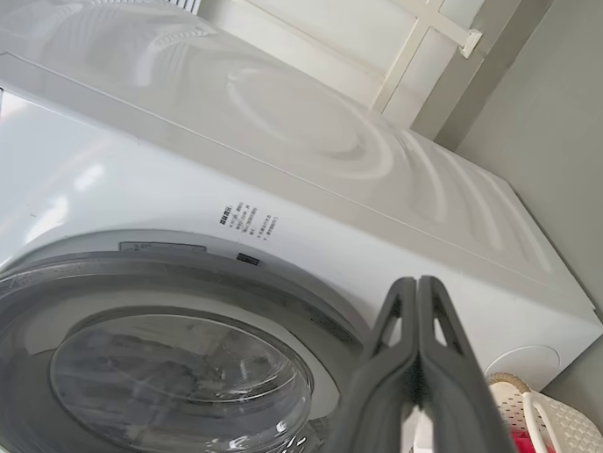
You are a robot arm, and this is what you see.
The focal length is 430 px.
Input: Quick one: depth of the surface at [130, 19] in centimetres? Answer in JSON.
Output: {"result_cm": 61.6}
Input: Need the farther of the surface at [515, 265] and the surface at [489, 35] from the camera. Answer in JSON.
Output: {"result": "surface at [489, 35]"}
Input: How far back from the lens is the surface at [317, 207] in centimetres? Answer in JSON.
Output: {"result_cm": 43.5}
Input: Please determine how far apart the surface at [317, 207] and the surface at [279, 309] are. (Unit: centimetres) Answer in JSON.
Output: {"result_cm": 10.8}
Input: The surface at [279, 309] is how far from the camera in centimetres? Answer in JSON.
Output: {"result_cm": 44.4}
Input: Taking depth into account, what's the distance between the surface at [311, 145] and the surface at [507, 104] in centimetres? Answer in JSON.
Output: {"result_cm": 68.7}
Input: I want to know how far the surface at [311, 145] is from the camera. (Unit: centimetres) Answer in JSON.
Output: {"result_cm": 54.3}
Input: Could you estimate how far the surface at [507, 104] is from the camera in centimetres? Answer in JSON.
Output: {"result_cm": 98.0}
